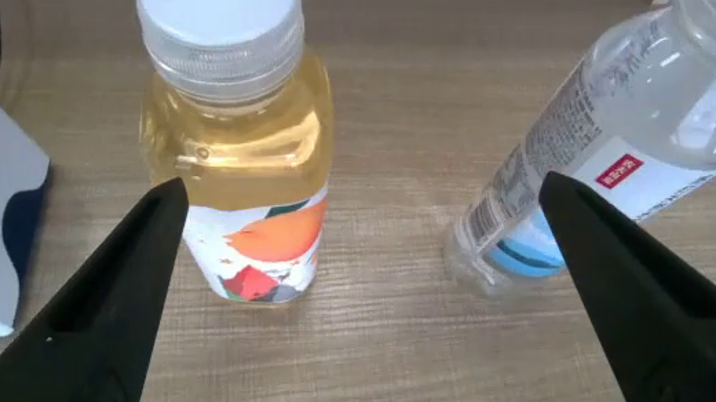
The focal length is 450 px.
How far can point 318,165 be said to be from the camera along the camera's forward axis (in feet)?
0.444

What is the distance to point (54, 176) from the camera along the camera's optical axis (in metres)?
0.266

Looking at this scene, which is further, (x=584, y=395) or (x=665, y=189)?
(x=584, y=395)

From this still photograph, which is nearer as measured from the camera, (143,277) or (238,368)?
(143,277)

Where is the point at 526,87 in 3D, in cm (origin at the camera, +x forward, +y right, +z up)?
(36.5, 13.2, 8.9)

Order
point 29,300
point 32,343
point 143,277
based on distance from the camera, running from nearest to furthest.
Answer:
point 32,343 → point 143,277 → point 29,300

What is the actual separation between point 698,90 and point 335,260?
0.189m

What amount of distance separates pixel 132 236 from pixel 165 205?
0.012 metres

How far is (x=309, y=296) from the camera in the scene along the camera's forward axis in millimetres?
256

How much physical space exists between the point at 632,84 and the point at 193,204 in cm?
13.6

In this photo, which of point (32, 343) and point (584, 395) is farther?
point (584, 395)

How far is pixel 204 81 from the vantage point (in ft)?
0.335

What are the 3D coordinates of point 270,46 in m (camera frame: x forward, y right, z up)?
(0.101, -0.020, 0.035)

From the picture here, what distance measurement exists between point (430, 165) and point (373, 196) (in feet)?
0.159

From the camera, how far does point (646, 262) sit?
0.091 m

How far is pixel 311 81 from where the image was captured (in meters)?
0.130

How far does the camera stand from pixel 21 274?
225 mm

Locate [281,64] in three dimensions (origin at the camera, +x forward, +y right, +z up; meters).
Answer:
(0.108, -0.019, 0.033)

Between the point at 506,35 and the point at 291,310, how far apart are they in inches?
11.62

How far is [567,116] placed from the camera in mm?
160

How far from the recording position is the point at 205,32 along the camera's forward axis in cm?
9.3

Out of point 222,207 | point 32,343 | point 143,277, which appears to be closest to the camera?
point 32,343

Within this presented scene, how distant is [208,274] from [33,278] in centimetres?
11.8
